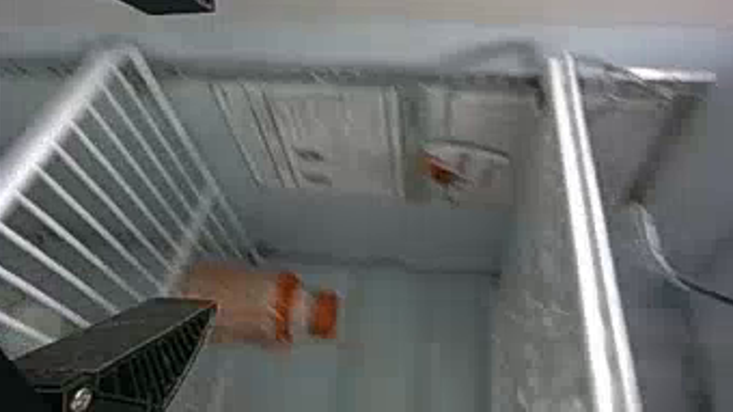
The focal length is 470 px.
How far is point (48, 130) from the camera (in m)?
0.258
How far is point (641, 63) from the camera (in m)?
0.282
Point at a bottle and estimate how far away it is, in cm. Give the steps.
Pixel: (272, 313)
Endpoints: (256, 343), (262, 272)
Size in pixels = sqrt((262 - 256)^2 + (343 - 272)^2) = 71 px
Real size: about 5.4 cm
Depth = focal length * real size / size in pixels = 470 * 5.4 / 71 = 35.7 cm
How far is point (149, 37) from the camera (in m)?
0.320
